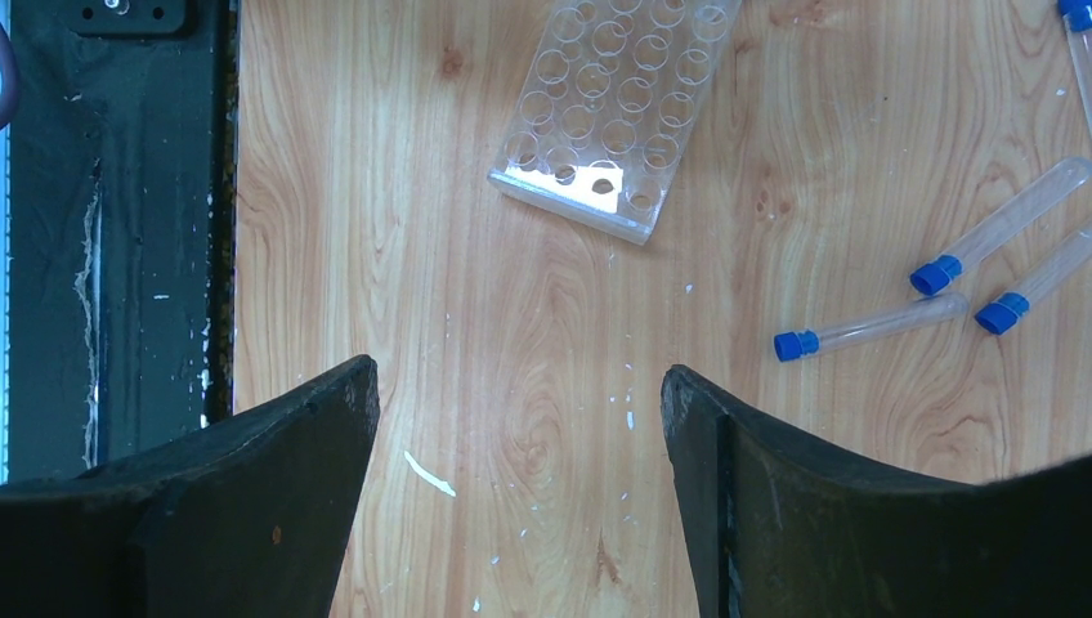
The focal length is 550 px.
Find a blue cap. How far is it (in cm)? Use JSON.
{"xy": [998, 316], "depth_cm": 24.1}
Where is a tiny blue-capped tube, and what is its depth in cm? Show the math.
Pixel: (941, 308)
Edge pixels: (774, 350), (967, 303)
Size in pixels = √((967 - 774)² + (350 - 303)²) = 199 px
Real size ≈ 8.9 cm
Distance = focal length × real size / size in pixels = 550 × 8.9 / 199 = 24.6 cm
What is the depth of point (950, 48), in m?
0.249
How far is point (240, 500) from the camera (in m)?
0.081
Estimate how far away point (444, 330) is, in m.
0.281
